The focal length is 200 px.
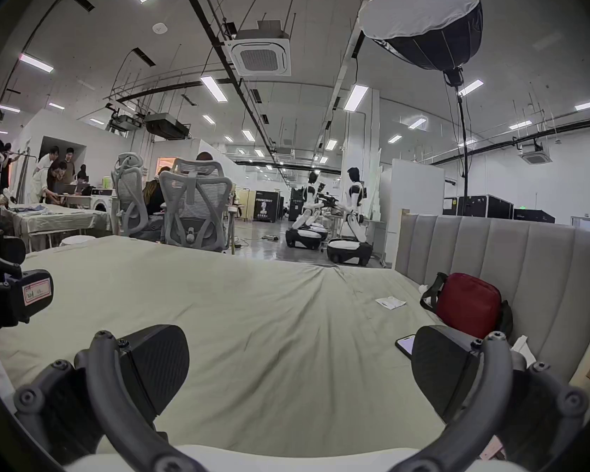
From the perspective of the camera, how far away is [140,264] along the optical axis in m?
0.711

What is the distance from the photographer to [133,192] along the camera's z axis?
1.355 metres

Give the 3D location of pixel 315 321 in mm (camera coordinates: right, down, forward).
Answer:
(56, 236, 525)

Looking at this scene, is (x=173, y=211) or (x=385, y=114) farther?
(x=385, y=114)

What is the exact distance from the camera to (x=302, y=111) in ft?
20.166

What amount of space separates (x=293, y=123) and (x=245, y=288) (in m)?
7.451

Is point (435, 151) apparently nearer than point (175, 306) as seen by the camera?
No

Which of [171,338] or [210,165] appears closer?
[171,338]

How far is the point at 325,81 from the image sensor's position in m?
4.721

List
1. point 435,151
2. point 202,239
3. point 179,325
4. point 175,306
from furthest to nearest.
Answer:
point 435,151 > point 202,239 > point 175,306 > point 179,325

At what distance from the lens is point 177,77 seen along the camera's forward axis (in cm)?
388.4

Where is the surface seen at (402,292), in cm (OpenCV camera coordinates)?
(44.4, 24.0, 73.7)

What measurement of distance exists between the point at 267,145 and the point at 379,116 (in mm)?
4244

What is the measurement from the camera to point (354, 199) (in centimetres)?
288.9

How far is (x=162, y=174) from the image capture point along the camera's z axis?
3.472 feet

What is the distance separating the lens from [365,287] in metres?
0.804

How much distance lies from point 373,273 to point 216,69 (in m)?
5.508

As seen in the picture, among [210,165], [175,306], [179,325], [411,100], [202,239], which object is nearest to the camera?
[179,325]

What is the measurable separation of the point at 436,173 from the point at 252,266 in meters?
3.237

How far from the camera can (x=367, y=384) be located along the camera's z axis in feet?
0.964

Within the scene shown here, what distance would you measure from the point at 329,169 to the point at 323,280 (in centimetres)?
683.7

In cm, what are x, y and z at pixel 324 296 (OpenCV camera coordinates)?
(10.4, 21.7, 70.0)

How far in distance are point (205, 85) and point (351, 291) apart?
190.78 inches
